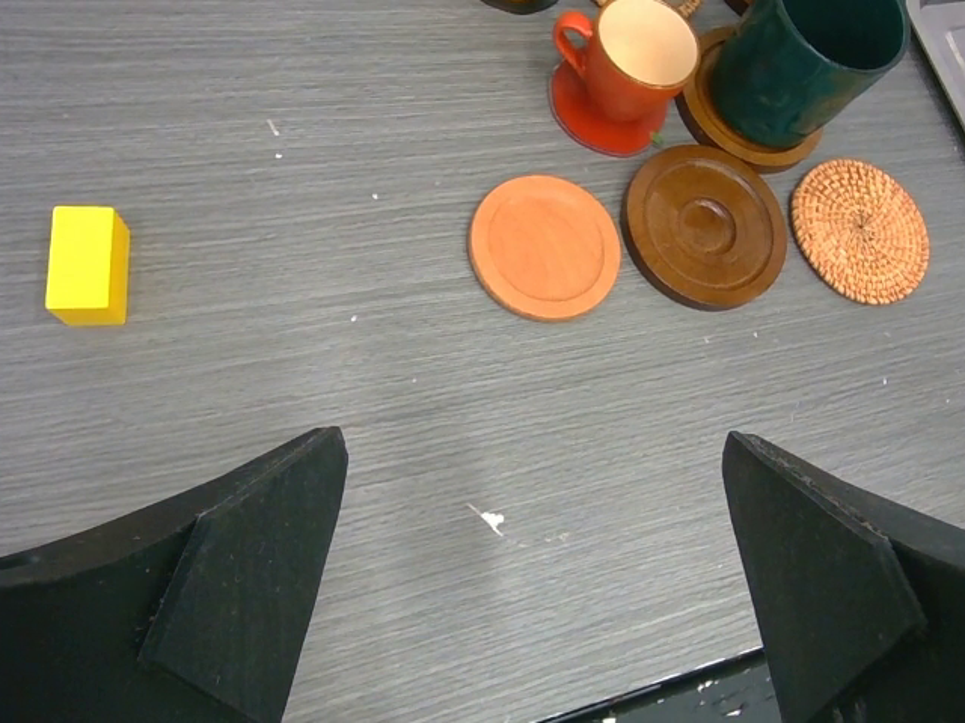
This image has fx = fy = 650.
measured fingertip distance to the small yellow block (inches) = 10.3
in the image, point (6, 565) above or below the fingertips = below
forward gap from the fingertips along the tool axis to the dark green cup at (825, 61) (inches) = 10.6
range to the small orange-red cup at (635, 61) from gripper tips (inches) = 11.3
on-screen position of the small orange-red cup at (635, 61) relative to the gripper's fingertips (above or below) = above
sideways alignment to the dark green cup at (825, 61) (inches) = 6.2 to the right
